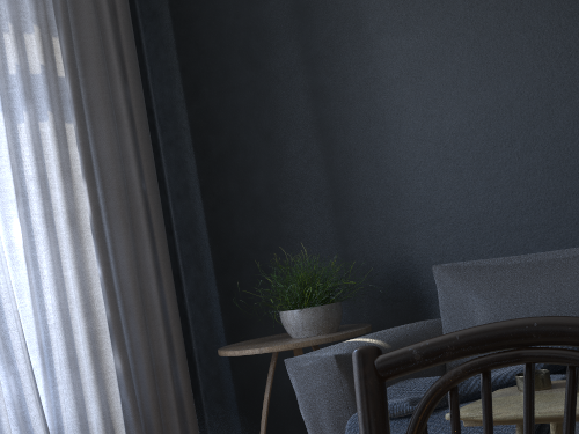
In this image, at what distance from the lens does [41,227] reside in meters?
3.79

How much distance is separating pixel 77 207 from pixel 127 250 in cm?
31

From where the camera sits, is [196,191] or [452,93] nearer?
[452,93]

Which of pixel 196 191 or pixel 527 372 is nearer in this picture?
pixel 527 372

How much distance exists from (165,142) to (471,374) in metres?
3.95

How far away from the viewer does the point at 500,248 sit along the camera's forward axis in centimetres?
387

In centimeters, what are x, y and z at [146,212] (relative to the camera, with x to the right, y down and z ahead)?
(-60, -2, 427)

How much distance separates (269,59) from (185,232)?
2.94 feet

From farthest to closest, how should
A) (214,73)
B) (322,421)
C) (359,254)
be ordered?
(214,73)
(359,254)
(322,421)

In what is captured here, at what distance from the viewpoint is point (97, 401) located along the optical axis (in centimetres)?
395

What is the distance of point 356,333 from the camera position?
3.76 m

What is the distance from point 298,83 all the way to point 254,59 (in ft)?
0.83

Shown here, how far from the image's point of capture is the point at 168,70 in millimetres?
4708

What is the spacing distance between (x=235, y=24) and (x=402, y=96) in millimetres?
878

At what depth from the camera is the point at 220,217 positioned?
4.59m

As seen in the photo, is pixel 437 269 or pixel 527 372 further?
pixel 437 269

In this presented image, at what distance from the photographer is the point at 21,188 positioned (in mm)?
3742

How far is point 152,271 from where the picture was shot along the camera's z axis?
4.24 metres

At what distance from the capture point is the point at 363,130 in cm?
416

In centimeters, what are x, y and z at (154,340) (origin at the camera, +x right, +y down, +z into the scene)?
(-56, 51, 423)

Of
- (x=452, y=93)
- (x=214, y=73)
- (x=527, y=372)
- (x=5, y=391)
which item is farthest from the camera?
(x=214, y=73)

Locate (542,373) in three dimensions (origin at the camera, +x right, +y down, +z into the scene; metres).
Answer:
(0.54, 0.33, 2.26)

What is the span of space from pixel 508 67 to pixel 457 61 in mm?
201
